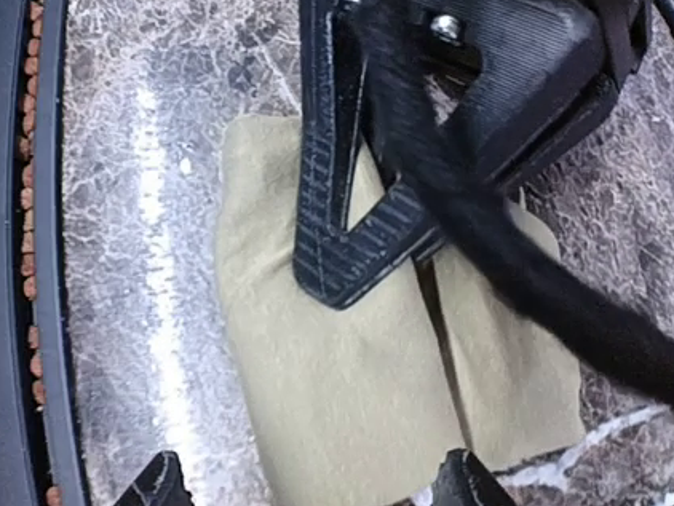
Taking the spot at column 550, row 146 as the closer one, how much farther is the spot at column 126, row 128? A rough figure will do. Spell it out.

Two inches

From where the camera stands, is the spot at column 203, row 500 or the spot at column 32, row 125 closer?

The spot at column 203, row 500

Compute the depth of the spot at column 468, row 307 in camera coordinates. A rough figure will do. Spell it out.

Five inches

